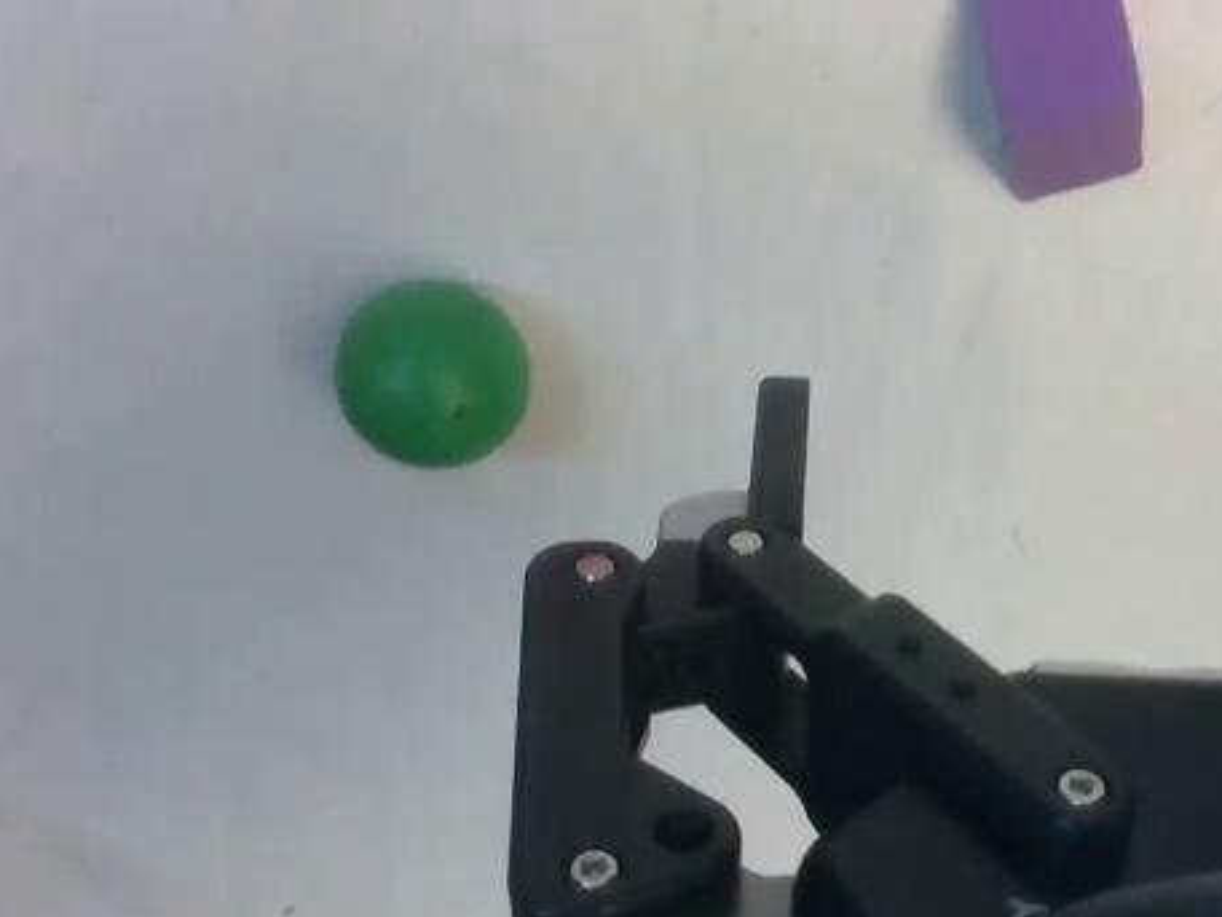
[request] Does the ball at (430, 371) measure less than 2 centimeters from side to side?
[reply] No
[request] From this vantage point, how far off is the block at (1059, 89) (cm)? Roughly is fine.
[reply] That's 33 centimeters.
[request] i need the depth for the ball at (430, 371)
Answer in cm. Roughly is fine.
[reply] It's roughly 37 centimeters from the lens.
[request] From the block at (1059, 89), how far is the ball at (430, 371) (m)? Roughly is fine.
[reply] They're about 0.15 meters apart.
